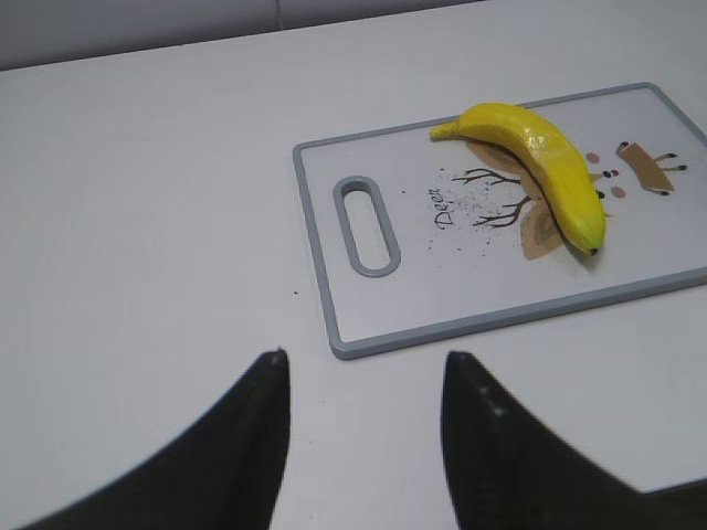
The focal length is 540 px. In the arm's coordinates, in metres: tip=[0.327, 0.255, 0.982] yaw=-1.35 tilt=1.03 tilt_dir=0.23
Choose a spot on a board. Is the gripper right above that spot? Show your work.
Board: pixel (442, 298)
Spot straight below the gripper: below the image
Offset right in the image ≈ 0.057 m
Offset up in the image ≈ 0.169 m
Image right, in the arm's axes = (cos(yaw), sin(yaw)) = (cos(-1.35), sin(-1.35)) = (0.219, -0.976)
Image up, in the arm's axes = (-sin(yaw), cos(yaw)) = (0.976, 0.219)
Move = offset right × image right + offset up × image up = 0.057 × (0.219, -0.976) + 0.169 × (0.976, 0.219) = (0.177, -0.019) m
Target = tip + move = (0.327, 0.255) + (0.177, -0.019) = (0.504, 0.236) m
Distance to move = √(0.177² + (-0.019)²) = 0.178 m
Lined up (within 0.02 m)? 0.178 ≥ 0.02, so no
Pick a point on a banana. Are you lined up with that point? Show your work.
Banana: pixel (547, 167)
Spot straight below the gripper: below the image
Offset right in the image ≈ 0.148 m
Offset up in the image ≈ 0.276 m
Image right, in the arm's axes = (cos(yaw), sin(yaw)) = (cos(-1.35), sin(-1.35)) = (0.219, -0.976)
Image up, in the arm's axes = (-sin(yaw), cos(yaw)) = (0.976, 0.219)
Move = offset right × image right + offset up × image up = 0.148 × (0.219, -0.976) + 0.276 × (0.976, 0.219) = (0.302, -0.084) m
Target = tip + move = (0.327, 0.255) + (0.302, -0.084) = (0.629, 0.171) m
Distance to move = √(0.302² + (-0.084)²) = 0.313 m
Lined up (within 0.02 m)? 0.313 ≥ 0.02, so no
